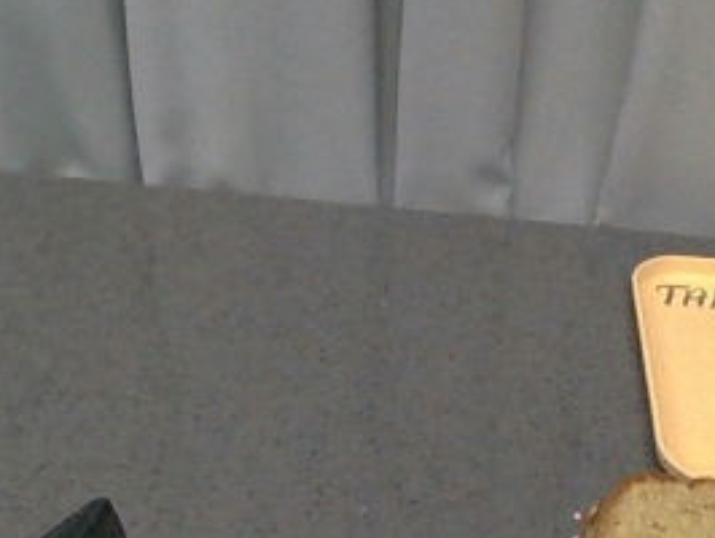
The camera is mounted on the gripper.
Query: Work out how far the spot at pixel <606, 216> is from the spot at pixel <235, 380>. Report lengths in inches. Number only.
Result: 11.9
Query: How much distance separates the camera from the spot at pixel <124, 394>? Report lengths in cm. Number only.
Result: 58.0
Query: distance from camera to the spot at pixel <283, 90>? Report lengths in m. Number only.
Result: 0.750
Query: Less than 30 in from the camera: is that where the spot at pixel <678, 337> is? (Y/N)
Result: Y.
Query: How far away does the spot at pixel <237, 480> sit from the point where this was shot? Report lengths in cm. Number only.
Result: 52.0
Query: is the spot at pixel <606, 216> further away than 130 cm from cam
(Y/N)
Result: N.
